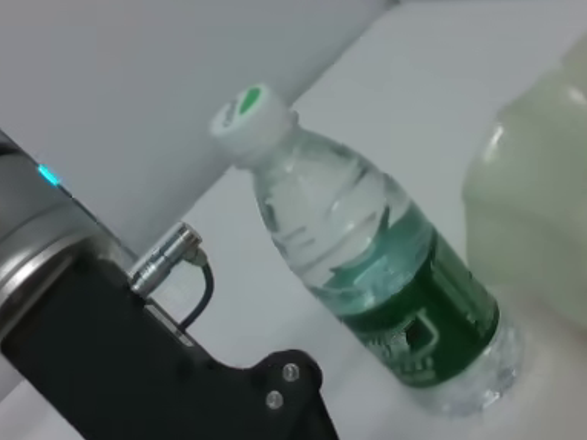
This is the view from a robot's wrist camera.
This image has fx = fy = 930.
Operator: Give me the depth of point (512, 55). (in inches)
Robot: 25.9 inches
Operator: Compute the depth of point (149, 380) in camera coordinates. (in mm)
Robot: 296 millimeters
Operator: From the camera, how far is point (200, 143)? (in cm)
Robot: 88.4 centimeters
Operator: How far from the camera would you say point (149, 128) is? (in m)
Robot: 0.862 meters
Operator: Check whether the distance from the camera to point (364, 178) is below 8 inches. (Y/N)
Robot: N
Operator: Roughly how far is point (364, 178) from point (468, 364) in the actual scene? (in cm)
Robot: 9.6 centimeters
